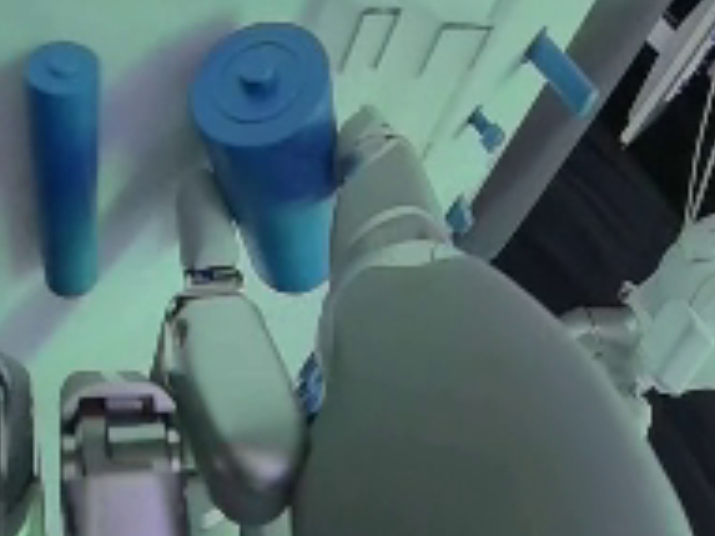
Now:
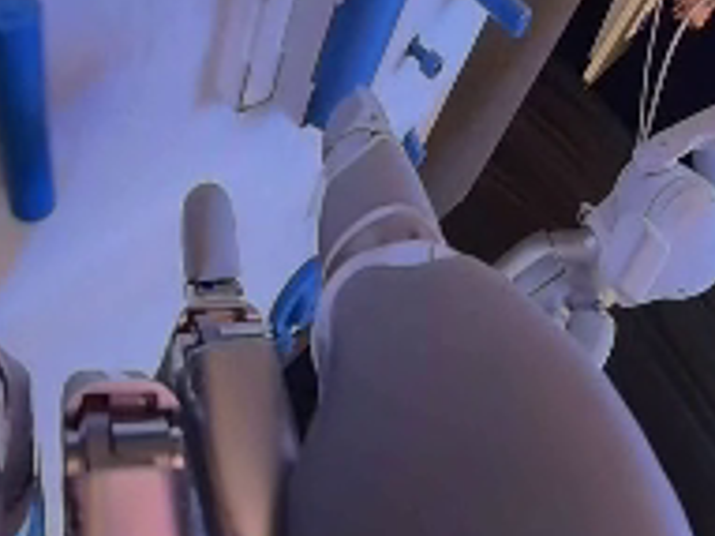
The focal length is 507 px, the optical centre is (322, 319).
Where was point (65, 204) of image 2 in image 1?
[107, 280]
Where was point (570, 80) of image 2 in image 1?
[612, 146]
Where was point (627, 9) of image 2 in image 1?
[667, 74]
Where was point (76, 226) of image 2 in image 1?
[116, 302]
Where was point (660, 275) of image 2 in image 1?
[702, 366]
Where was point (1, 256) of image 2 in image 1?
[34, 330]
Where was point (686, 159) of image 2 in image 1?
out of view
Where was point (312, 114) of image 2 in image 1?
hidden
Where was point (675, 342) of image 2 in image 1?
[700, 416]
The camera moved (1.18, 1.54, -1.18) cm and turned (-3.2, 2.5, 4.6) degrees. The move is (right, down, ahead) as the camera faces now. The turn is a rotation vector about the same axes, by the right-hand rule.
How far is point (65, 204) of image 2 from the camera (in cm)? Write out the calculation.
In image 1: (107, 280)
Lens distortion: too large to triangulate
Depth ≈ 14.8 cm
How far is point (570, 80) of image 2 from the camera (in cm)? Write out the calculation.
In image 1: (612, 146)
Lens distortion: too large to triangulate
Depth ≈ 211.9 cm
